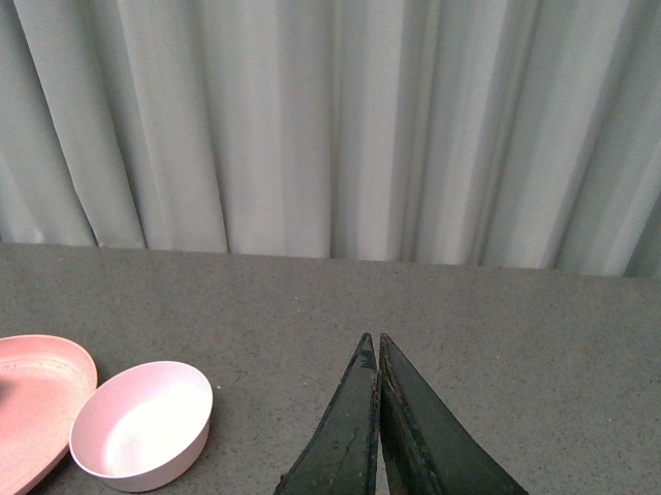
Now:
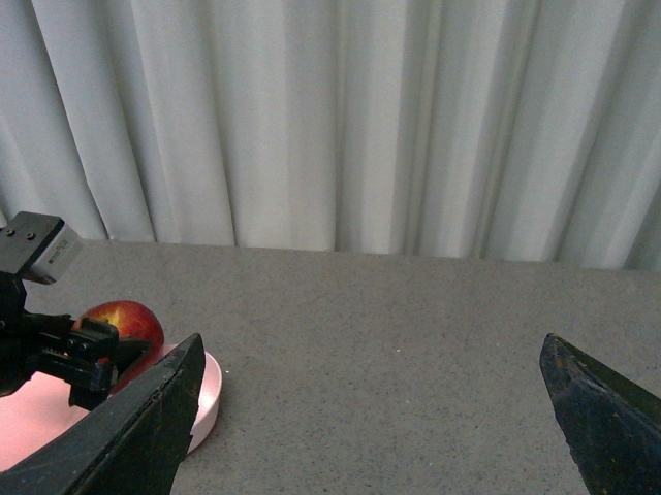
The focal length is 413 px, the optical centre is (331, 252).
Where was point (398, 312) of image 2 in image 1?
[395, 323]
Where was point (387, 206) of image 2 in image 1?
[384, 212]
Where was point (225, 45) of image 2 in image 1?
[216, 47]
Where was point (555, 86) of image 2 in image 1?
[555, 90]
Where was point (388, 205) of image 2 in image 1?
[385, 211]
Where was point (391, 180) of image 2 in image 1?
[388, 186]
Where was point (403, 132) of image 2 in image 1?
[400, 137]
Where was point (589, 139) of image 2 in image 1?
[590, 144]
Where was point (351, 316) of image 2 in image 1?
[347, 326]
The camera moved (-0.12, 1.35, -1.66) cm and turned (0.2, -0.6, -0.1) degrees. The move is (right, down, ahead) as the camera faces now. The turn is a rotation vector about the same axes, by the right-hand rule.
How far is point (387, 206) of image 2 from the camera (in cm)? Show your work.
In image 1: (384, 212)
Lens distortion: small
With the camera's turn undone = (384, 212) rotated by (-0.2, 0.6, 0.1) degrees = (388, 213)
Shift in y = 213 - 206 = 7 px, too small to triangulate
Depth ≈ 67.2 cm
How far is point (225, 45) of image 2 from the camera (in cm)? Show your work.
In image 1: (216, 47)
Lens distortion: small
With the camera's turn undone = (216, 47) rotated by (-0.2, 0.6, 0.1) degrees = (221, 49)
Shift in x = 221 - 225 = -4 px, too small to triangulate
Depth ≈ 56.5 cm
